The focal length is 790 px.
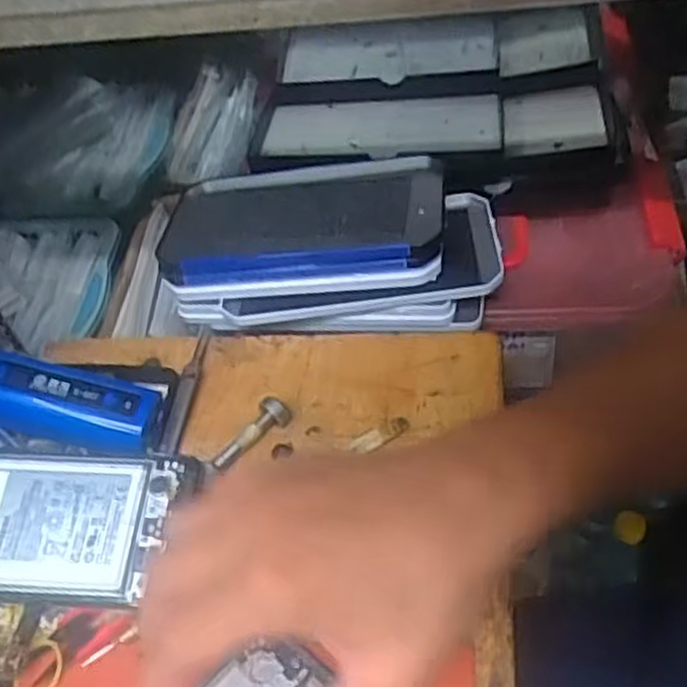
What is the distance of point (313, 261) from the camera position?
0.460m

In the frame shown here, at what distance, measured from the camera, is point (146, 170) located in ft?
2.354

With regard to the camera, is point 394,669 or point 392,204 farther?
point 392,204

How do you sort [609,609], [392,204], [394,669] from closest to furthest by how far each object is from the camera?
[394,669] → [392,204] → [609,609]

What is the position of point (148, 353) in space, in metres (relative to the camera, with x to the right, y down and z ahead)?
(-0.118, 0.006, 0.478)

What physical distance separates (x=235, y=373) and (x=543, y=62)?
0.324 meters

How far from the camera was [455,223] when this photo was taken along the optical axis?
0.519 m

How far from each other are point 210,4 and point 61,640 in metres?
0.286

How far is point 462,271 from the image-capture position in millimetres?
488

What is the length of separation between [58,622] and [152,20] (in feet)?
0.888

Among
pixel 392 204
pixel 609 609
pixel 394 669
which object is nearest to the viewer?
pixel 394 669

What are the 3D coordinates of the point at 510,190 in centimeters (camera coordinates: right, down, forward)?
(11.3, -10.3, 52.7)

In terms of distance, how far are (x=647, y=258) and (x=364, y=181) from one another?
0.189 m

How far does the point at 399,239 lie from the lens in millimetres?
446

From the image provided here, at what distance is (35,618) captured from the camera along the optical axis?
0.373 m

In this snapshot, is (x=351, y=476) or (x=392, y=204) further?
(x=392, y=204)

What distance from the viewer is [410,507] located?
28.4cm

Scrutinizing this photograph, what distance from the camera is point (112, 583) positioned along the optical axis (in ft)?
1.184

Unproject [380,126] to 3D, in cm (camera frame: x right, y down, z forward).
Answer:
(2.8, -16.1, 58.3)

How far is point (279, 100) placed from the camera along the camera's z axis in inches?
23.80

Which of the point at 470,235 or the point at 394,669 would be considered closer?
the point at 394,669

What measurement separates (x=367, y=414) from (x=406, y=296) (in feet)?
0.278

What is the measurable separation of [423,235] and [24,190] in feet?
1.436
